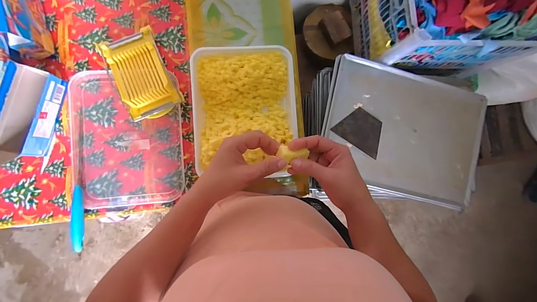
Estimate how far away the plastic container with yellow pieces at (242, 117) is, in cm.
55.8
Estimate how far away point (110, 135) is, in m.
0.556
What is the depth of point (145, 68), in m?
0.522
